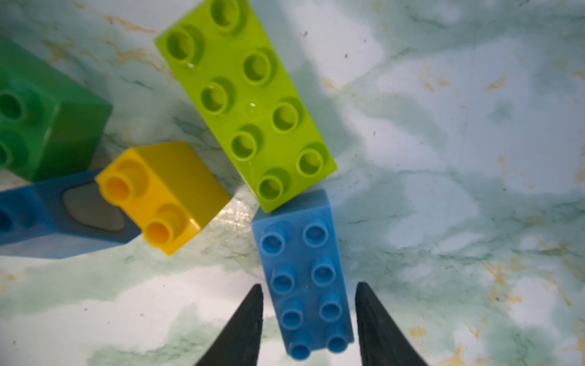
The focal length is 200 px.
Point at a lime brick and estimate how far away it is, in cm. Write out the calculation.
Position in the image: (216, 48)
Edges: (207, 125), (287, 75)
Apparent size = √((287 − 207)² + (125 − 75)²) = 94 px
Physical size ≈ 3.0 cm
Distance from the camera = focal length × physical size / apparent size = 200 × 3.0 / 94 = 6.4 cm
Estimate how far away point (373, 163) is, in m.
0.09
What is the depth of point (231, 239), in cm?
9.9
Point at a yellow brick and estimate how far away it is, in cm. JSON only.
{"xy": [161, 184], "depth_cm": 6.3}
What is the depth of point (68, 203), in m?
0.07
